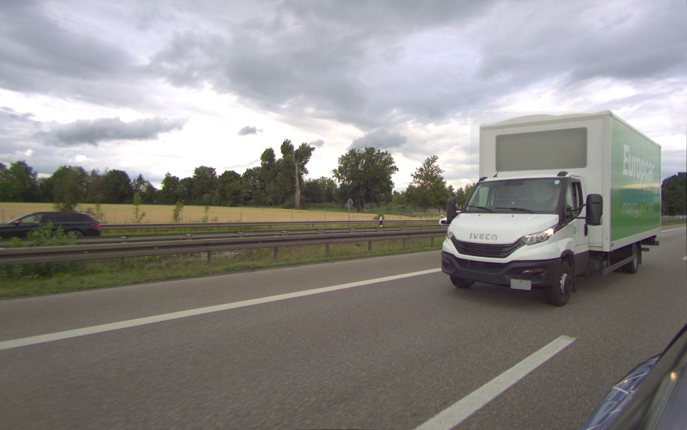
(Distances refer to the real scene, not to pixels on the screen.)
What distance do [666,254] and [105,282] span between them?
17161mm

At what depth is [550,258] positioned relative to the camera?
552cm

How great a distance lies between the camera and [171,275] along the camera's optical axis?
7921 millimetres

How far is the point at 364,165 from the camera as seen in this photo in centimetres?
7477

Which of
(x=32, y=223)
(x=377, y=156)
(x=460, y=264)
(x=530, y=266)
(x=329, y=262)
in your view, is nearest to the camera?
(x=530, y=266)

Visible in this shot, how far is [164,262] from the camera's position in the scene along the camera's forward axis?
38.6ft

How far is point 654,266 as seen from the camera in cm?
984

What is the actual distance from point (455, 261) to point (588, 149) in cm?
337

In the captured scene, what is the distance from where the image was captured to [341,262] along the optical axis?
10.5 m

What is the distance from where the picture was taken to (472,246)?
639 centimetres

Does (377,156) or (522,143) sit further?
(377,156)

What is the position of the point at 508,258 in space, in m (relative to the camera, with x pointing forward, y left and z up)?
(5.83, -2.79, -0.76)

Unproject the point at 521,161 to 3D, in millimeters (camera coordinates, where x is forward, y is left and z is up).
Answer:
(7938, -4085, 1052)

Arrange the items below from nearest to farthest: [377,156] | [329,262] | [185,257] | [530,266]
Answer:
1. [530,266]
2. [329,262]
3. [185,257]
4. [377,156]

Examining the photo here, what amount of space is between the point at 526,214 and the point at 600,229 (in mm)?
1935

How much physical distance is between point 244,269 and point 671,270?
1095 cm

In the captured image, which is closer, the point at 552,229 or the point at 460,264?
the point at 552,229

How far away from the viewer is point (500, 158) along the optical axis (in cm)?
830

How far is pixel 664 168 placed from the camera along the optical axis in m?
10.4

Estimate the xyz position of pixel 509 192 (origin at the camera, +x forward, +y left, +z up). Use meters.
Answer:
(8.08, -3.89, 0.40)

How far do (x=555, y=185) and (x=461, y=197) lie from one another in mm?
1844

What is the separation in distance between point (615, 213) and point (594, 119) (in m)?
1.75

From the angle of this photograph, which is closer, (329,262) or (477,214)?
(477,214)
